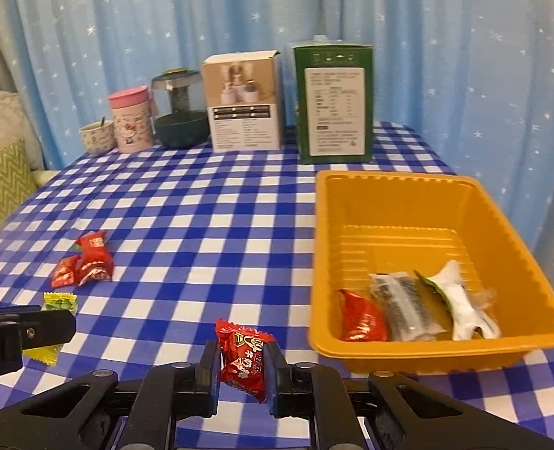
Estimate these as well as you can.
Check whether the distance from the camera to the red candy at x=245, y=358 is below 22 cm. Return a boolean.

true

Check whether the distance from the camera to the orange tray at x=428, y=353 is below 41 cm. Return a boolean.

true

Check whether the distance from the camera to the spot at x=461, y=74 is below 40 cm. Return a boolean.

false

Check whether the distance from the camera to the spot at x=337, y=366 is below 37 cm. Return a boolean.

true

